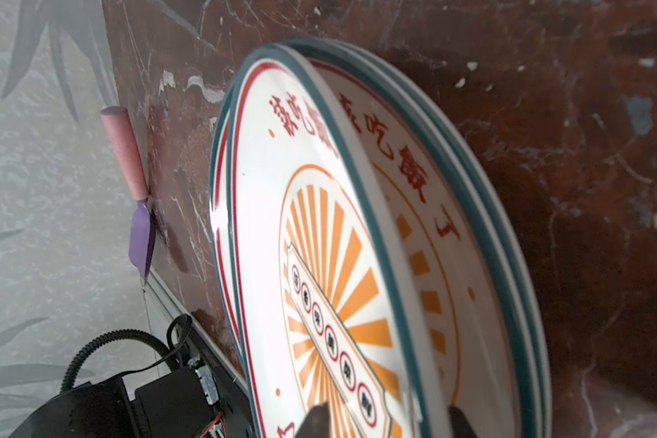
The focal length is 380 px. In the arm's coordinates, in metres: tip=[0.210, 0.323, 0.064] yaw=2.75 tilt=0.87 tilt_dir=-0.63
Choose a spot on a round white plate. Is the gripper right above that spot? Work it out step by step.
Round white plate: pixel (334, 333)
Going straight down, the gripper lands at: (494, 332)
Gap right in the picture ≈ -0.045 m
Gap up in the picture ≈ -0.007 m
Picture right, in the arm's axes = (cos(yaw), sin(yaw)) = (cos(2.75), sin(2.75)) = (-0.924, 0.382)
Picture up, in the arm's axes = (-sin(yaw), cos(yaw)) = (-0.382, -0.924)
Move = gap right · picture right + gap up · picture up = -0.045 · (-0.924, 0.382) + (-0.007) · (-0.382, -0.924) = (0.044, -0.011) m
New position = tip + move = (0.210, 0.323) + (0.044, -0.011) = (0.254, 0.312) m
Length of the move = √(0.044² + (-0.011)²) = 0.045 m
Lined up (within 0.02 m)? 0.045 ≥ 0.02, so no
